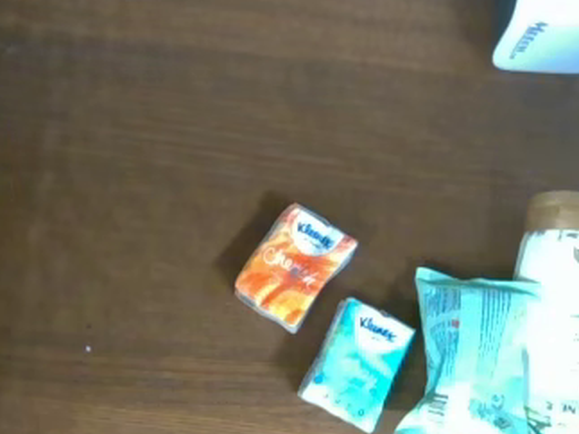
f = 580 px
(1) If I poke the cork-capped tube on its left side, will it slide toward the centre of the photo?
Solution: no
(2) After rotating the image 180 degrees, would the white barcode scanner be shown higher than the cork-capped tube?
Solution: no
